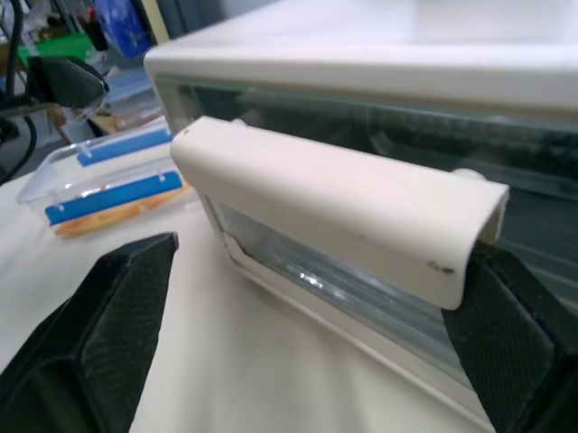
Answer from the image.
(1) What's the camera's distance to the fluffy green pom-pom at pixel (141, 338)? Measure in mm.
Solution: No fluffy green pom-pom in view, so I can't say.
(2) Where in the image can you see a food container?
Solution: (109, 185)
(3) How far away from the viewer does pixel (269, 172) sit? Measure in mm.
Solution: It's 111 mm away.
(4) Point to a handle.
Solution: (334, 203)
